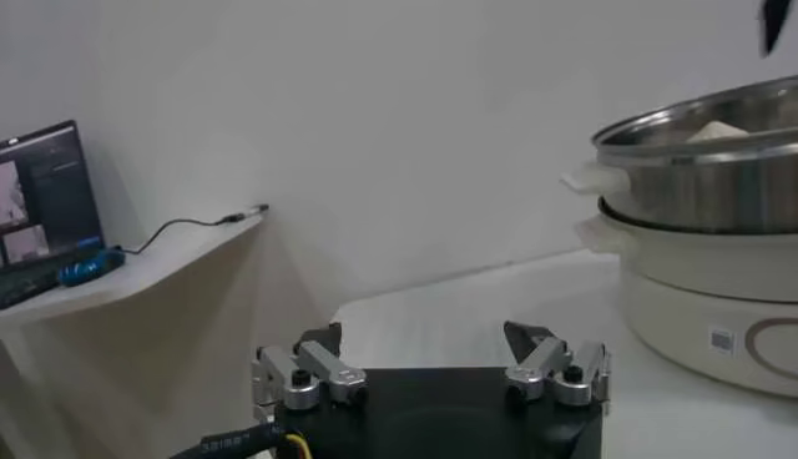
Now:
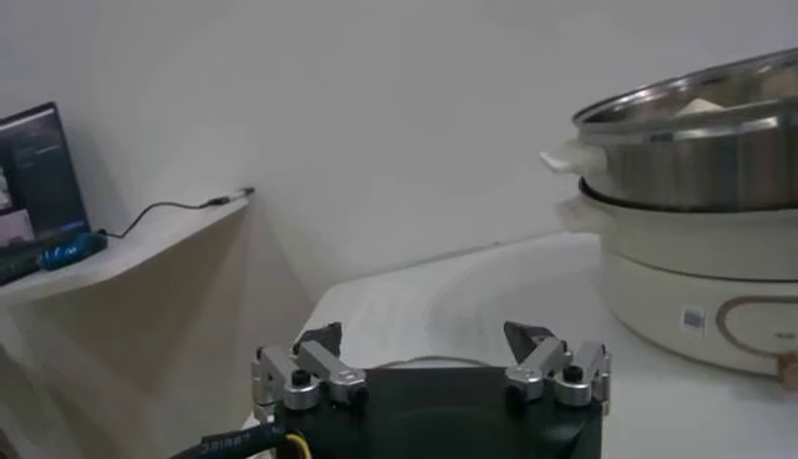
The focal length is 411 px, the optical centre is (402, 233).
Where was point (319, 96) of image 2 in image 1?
[335, 115]
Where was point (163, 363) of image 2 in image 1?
[172, 380]
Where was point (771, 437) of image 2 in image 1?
out of view
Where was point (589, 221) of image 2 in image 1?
[610, 241]
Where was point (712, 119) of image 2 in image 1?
[736, 143]
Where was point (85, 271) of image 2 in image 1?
[105, 288]
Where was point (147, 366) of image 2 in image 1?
[156, 382]
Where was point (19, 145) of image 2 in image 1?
[37, 162]
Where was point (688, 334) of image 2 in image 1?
[716, 356]
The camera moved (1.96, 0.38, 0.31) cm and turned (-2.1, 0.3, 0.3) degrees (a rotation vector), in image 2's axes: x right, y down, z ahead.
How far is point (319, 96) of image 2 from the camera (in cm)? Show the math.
In image 1: (335, 115)
Lens distortion: small
Without the rotation = (335, 115) rotated by (2.1, -0.3, -0.3) degrees = (331, 99)
Parallax in x = 331 - 319 = 12 px
Pixels from centre = 331 - 402 = -71 px
Depth = (focal length × move right - pixels from centre × move ahead) / parallax = (411 × 1.96 - (-71) × 0.31) / 12 = (805.56 - (-22.01)) / 12 = 827.57 / 12 = 69.0 cm
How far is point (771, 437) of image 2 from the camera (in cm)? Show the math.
In image 1: out of view, so can't triangulate
Depth ≈ 28.2 cm
